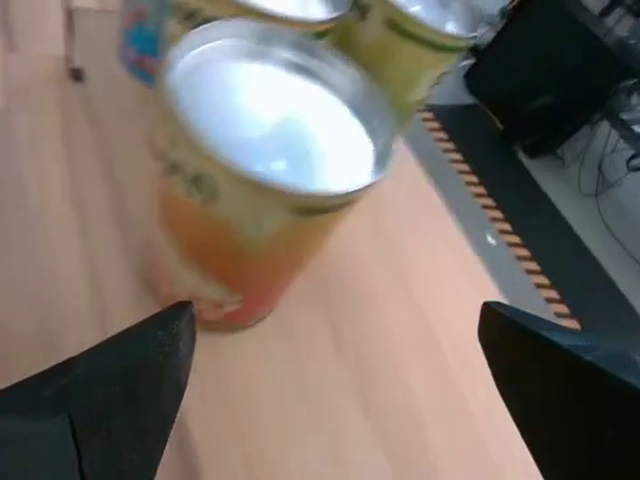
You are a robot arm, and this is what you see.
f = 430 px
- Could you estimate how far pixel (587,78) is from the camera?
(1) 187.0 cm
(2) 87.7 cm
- 1
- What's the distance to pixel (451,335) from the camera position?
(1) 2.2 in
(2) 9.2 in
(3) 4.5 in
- 2
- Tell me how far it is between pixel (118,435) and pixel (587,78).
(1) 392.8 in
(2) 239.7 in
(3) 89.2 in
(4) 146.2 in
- 3
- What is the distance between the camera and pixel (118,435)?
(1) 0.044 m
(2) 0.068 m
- 2
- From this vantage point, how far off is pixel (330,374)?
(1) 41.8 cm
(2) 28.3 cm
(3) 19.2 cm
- 3
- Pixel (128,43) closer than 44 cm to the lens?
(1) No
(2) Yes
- 2
